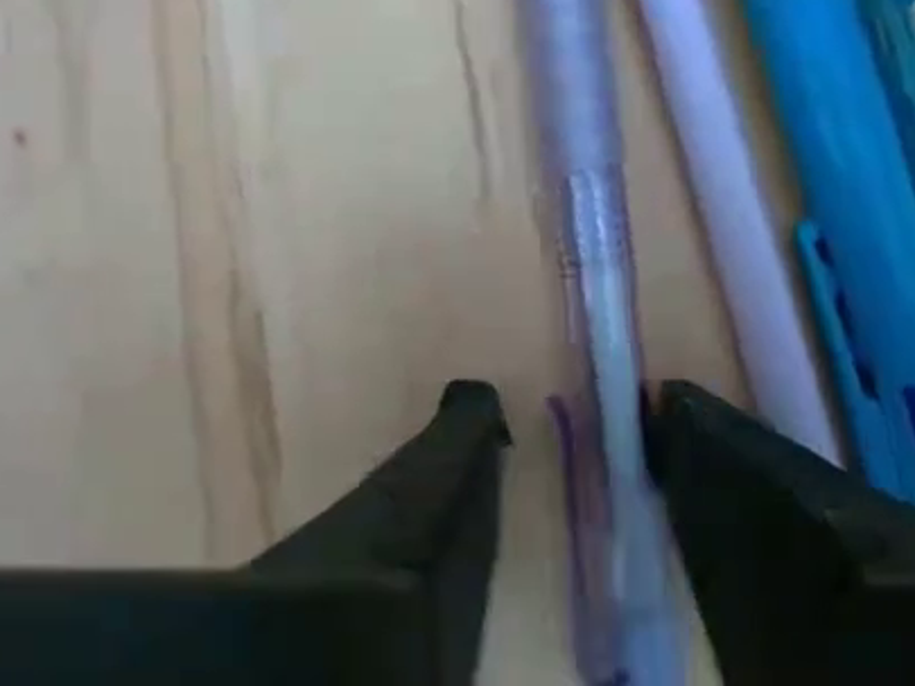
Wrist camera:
Q1. How should I move, left or right, to get my gripper in line with the white pen at (x=710, y=168)? Answer in JSON.
A1. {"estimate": "right"}

Q2. In this wrist-cam shot, should you move up or down to point straight at the white pen at (x=710, y=168)? Answer in JSON.
A2. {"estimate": "up"}

